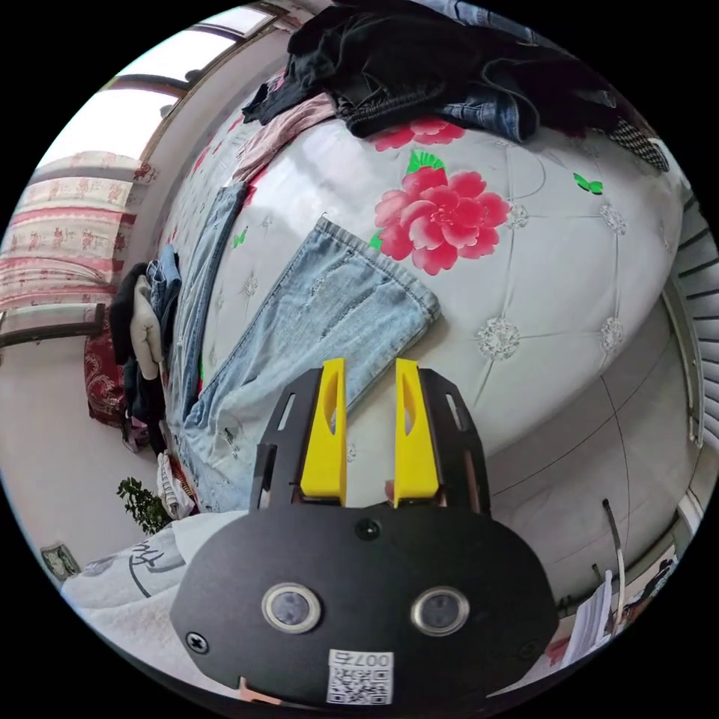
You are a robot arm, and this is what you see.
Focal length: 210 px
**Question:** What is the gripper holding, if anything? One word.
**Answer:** Nothing

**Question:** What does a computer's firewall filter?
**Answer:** Network traffic

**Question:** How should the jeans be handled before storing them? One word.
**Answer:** Fold

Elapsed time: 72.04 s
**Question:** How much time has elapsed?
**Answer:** 72.04 seconds

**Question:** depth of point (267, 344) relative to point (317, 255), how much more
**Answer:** 5.7 cm

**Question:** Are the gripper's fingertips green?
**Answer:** No, they are yellow.

